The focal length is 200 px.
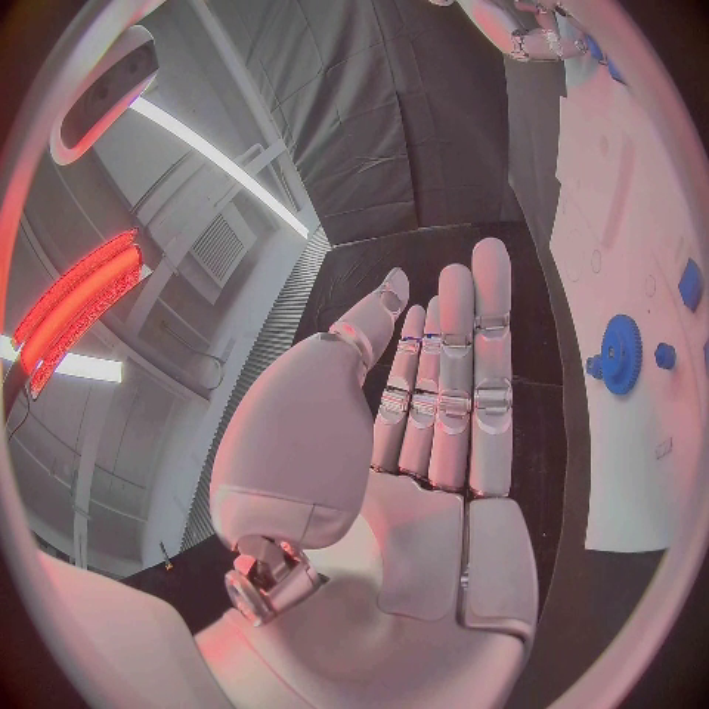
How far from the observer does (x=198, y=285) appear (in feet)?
4.526

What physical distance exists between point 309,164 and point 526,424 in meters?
1.631

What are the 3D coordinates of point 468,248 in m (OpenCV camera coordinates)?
(0.610, -0.474, 0.945)

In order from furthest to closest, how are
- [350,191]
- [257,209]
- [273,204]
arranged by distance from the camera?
[257,209] → [273,204] → [350,191]

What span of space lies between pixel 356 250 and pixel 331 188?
0.393 m

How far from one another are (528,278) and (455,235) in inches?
18.62

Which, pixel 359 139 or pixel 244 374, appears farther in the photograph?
pixel 244 374

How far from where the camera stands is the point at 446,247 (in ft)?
3.356

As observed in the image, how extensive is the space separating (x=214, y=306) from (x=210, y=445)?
1.000m

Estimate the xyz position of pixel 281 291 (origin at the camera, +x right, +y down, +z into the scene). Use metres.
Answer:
(-0.610, -0.409, 1.483)

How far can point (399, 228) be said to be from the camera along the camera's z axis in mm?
1232

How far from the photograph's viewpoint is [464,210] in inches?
39.85

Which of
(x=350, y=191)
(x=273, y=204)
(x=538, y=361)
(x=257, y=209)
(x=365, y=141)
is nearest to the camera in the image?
(x=538, y=361)

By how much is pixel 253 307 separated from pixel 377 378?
125.4 centimetres

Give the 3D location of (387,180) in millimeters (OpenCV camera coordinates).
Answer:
(180, -860, 1040)

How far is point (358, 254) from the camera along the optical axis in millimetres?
1296

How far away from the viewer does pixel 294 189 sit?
2.085m

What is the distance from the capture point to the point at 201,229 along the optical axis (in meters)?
1.180

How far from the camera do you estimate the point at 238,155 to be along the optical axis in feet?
4.777

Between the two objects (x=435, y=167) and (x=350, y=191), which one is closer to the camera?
(x=435, y=167)

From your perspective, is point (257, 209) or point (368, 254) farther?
point (257, 209)

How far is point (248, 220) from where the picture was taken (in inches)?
64.64

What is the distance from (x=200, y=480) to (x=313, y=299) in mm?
1353
